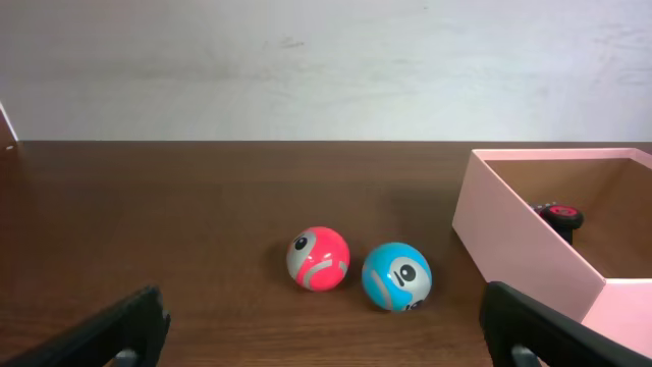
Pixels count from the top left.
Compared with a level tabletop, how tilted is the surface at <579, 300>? 89 degrees
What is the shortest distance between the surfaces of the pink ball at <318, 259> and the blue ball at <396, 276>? 0.015 m
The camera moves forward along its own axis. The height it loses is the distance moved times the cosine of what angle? 60 degrees
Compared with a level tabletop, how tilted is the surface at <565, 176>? 89 degrees
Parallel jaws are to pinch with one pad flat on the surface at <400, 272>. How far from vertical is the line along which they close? 39 degrees
